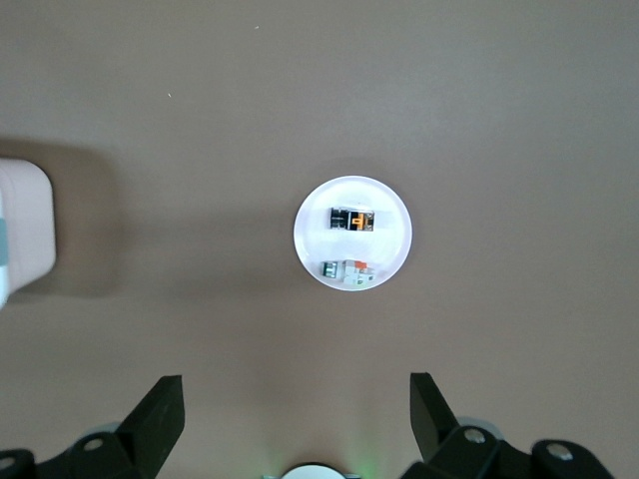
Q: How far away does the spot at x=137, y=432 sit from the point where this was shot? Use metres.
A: 0.114 metres.
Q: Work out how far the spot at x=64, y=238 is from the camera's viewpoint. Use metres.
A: That's 0.653 metres.
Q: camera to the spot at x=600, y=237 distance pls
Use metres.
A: I'd say 0.608 metres.
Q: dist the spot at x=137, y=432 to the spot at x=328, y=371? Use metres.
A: Roughly 0.596 metres.
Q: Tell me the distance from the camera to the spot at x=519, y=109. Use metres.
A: Looks like 0.574 metres.
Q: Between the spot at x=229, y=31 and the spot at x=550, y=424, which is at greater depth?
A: That's the spot at x=550, y=424.
